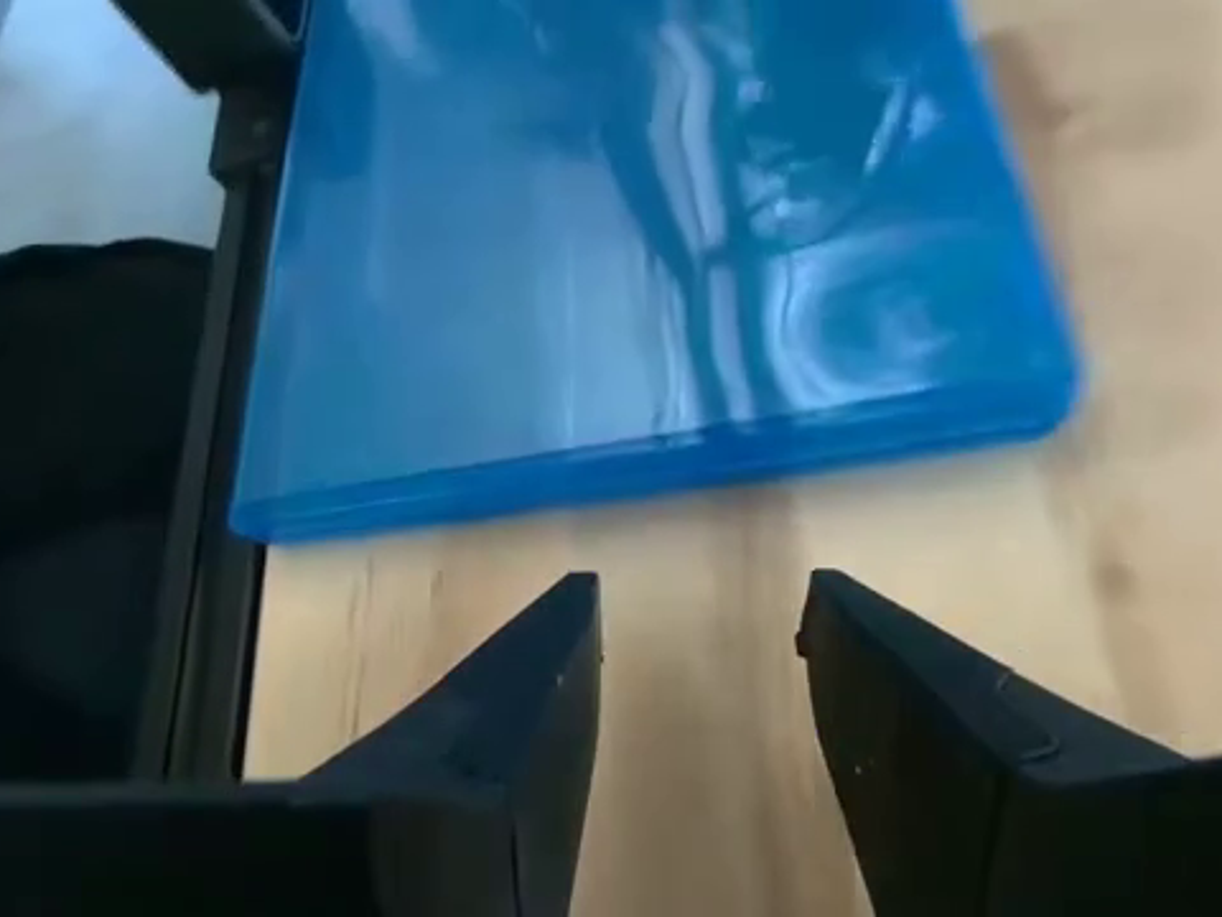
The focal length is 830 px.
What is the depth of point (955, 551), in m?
0.123
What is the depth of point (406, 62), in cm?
21.1
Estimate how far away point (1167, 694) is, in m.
0.109
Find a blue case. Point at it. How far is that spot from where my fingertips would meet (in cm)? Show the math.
Where the fingertips would meet: pixel (697, 603), depth: about 10.9 cm
Blue case: pixel (658, 271), depth: about 16.7 cm
Ahead = object depth - fingertip depth = 16.7 - 10.9 = 5.8 cm
Right of the fingertips: about -0.2 cm
Down from the fingertips: about -5.7 cm
Straight-line distance = sqrt(ahead^2 + right^2 + down^2) = sqrt(5.8^2 + (-0.2)^2 + (-5.7)^2) = 8.1 cm
